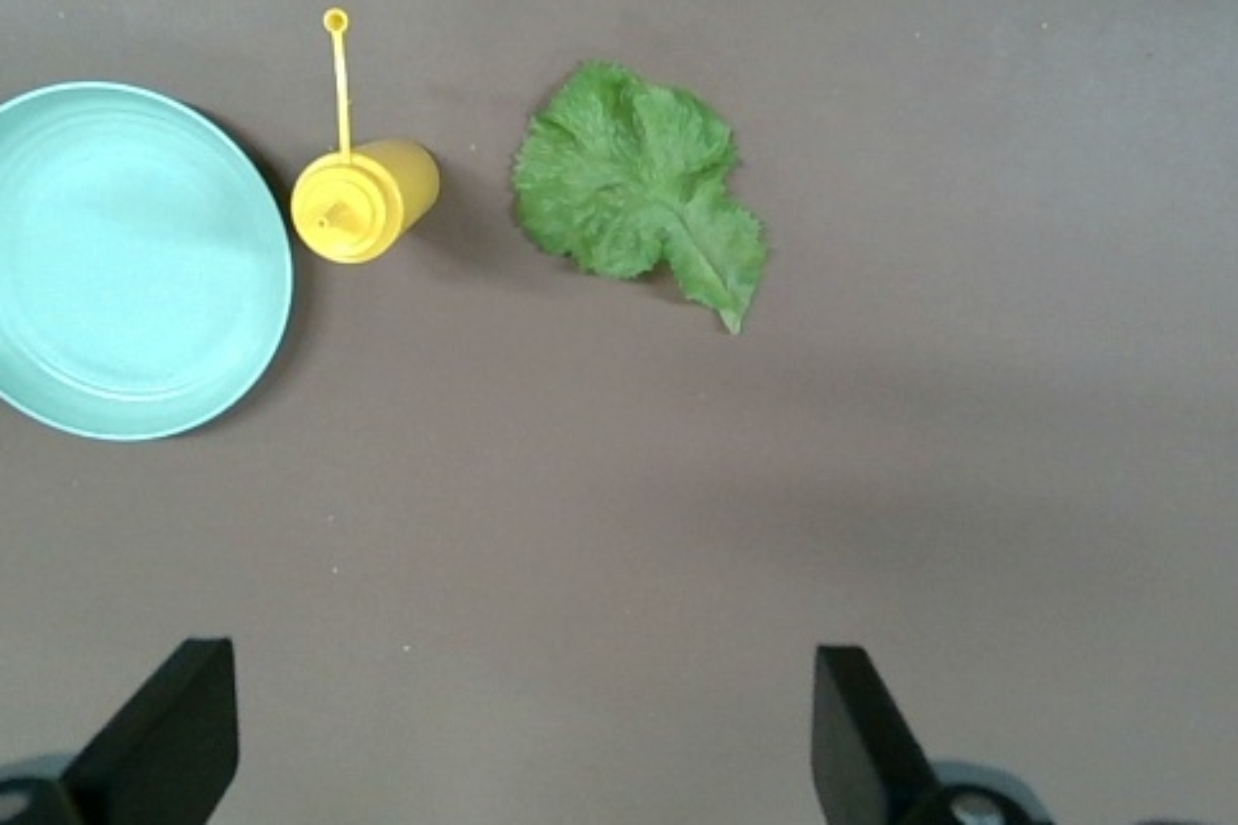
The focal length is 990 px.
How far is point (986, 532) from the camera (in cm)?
60.0
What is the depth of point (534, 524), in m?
0.596
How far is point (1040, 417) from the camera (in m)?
0.586
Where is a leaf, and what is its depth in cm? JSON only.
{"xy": [624, 164], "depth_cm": 52.9}
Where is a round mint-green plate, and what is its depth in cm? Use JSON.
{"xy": [108, 251], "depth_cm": 55.2}
